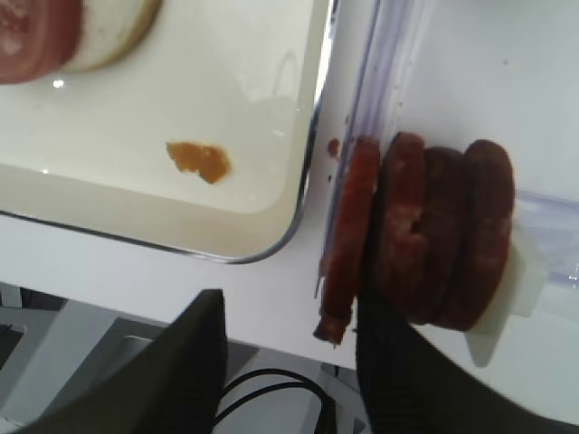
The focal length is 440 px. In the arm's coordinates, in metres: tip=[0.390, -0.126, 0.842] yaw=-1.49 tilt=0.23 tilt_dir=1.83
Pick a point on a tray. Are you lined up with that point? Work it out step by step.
Tray: pixel (226, 74)
Going straight down, the gripper lands at: (329, 213)
Error right in the picture ≈ -0.041 m
Error up in the picture ≈ 0.055 m
Picture right, in the arm's axes = (cos(yaw), sin(yaw)) = (cos(-1.49), sin(-1.49)) = (0.081, -0.997)
Picture up, in the arm's axes = (-sin(yaw), cos(yaw)) = (0.997, 0.081)
Move = error right × picture right + error up × picture up = -0.041 × (0.081, -0.997) + 0.055 × (0.997, 0.081) = (0.052, 0.045) m
Target = tip + move = (0.390, -0.126) + (0.052, 0.045) = (0.442, -0.081) m
Length of the move = √(0.052² + 0.045²) = 0.069 m
Lined up (within 0.02 m)? 0.069 ≥ 0.02, so no
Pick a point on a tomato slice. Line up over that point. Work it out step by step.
Tomato slice: pixel (39, 29)
Going straight down, the gripper lands at: (329, 213)
Error right in the picture ≈ -0.096 m
Error up in the picture ≈ 0.071 m
Picture right, in the arm's axes = (cos(yaw), sin(yaw)) = (cos(-1.49), sin(-1.49)) = (0.081, -0.997)
Picture up, in the arm's axes = (-sin(yaw), cos(yaw)) = (0.997, 0.081)
Move = error right × picture right + error up × picture up = -0.096 × (0.081, -0.997) + 0.071 × (0.997, 0.081) = (0.063, 0.101) m
Target = tip + move = (0.390, -0.126) + (0.063, 0.101) = (0.453, -0.025) m
Length of the move = √(0.063² + 0.101²) = 0.119 m
Lined up before moving (within 0.02 m)? 0.119 ≥ 0.02, so no
